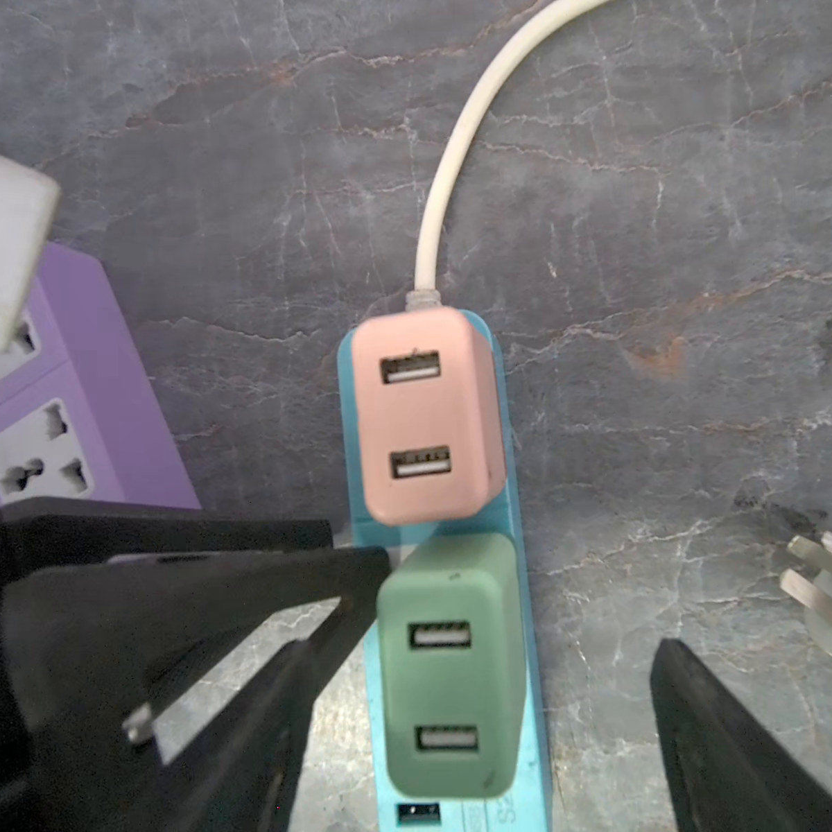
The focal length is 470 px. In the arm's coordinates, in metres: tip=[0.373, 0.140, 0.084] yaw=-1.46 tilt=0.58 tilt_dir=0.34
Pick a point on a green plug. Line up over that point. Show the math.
Green plug: at (451, 670)
Going straight down, the gripper lands at: (475, 668)
Offset right in the image ≈ -0.004 m
Offset up in the image ≈ 0.002 m
Image right, in the arm's axes = (cos(yaw), sin(yaw)) = (cos(-1.46), sin(-1.46)) = (0.111, -0.994)
Image up, in the arm's axes = (-sin(yaw), cos(yaw)) = (0.994, 0.111)
Move = offset right · image right + offset up · image up = -0.004 · (0.111, -0.994) + 0.002 · (0.994, 0.111) = (0.002, 0.004) m
Target = tip + move = (0.373, 0.140) + (0.002, 0.004) = (0.375, 0.144) m
Distance to move = √(0.002² + 0.004²) = 0.004 m
Lined up before moving (within 0.02 m)? 0.004 < 0.02, so yes
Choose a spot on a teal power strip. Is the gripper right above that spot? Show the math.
Teal power strip: at (509, 518)
Going straight down, the gripper lands at: (475, 668)
Offset right in the image ≈ 0.005 m
Offset up in the image ≈ 0.023 m
Image right, in the arm's axes = (cos(yaw), sin(yaw)) = (cos(-1.46), sin(-1.46)) = (0.111, -0.994)
Image up, in the arm's axes = (-sin(yaw), cos(yaw)) = (0.994, 0.111)
Move = offset right · image right + offset up · image up = 0.005 · (0.111, -0.994) + 0.023 · (0.994, 0.111) = (0.023, -0.002) m
Target = tip + move = (0.373, 0.140) + (0.023, -0.002) = (0.396, 0.138) m
Distance to move = √(0.023² + (-0.002)²) = 0.023 m
Lined up (within 0.02 m)? 0.023 ≥ 0.02, so no
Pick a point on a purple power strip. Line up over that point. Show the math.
Purple power strip: at (53, 403)
Going straight down, the gripper lands at: (475, 668)
Offset right in the image ≈ -0.149 m
Offset up in the image ≈ 0.056 m
Image right, in the arm's axes = (cos(yaw), sin(yaw)) = (cos(-1.46), sin(-1.46)) = (0.111, -0.994)
Image up, in the arm's axes = (-sin(yaw), cos(yaw)) = (0.994, 0.111)
Move = offset right · image right + offset up · image up = -0.149 · (0.111, -0.994) + 0.056 · (0.994, 0.111) = (0.039, 0.154) m
Target = tip + move = (0.373, 0.140) + (0.039, 0.154) = (0.412, 0.294) m
Distance to move = √(0.039² + 0.154²) = 0.159 m
Lined up before moving (within 0.02 m)? 0.159 ≥ 0.02, so no
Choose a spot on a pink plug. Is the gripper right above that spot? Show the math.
Pink plug: at (421, 418)
Going straight down, the gripper lands at: (475, 668)
Offset right in the image ≈ -0.010 m
Offset up in the image ≈ 0.047 m
Image right, in the arm's axes = (cos(yaw), sin(yaw)) = (cos(-1.46), sin(-1.46)) = (0.111, -0.994)
Image up, in the arm's axes = (-sin(yaw), cos(yaw)) = (0.994, 0.111)
Move = offset right · image right + offset up · image up = -0.010 · (0.111, -0.994) + 0.047 · (0.994, 0.111) = (0.046, 0.015) m
Target = tip + move = (0.373, 0.140) + (0.046, 0.015) = (0.419, 0.155) m
Distance to move = √(0.046² + 0.015²) = 0.048 m
Lined up (within 0.02 m)? 0.048 ≥ 0.02, so no
